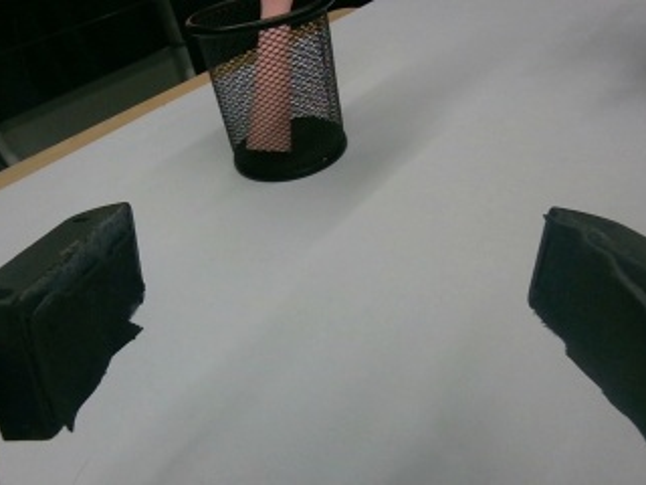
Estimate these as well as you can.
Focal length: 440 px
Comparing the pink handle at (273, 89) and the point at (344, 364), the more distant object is the pink handle at (273, 89).
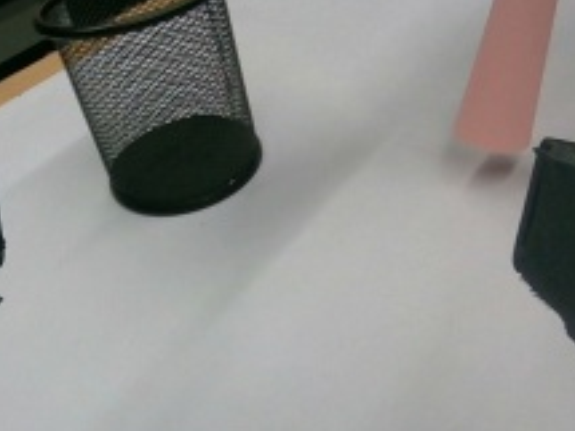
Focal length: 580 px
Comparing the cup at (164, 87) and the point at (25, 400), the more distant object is the cup at (164, 87).
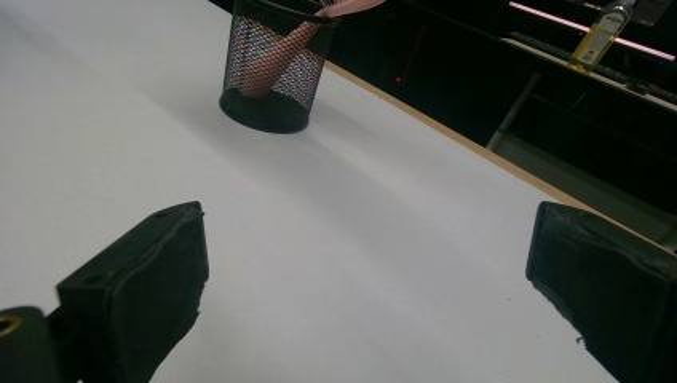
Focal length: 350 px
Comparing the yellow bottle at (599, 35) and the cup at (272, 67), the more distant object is the yellow bottle.
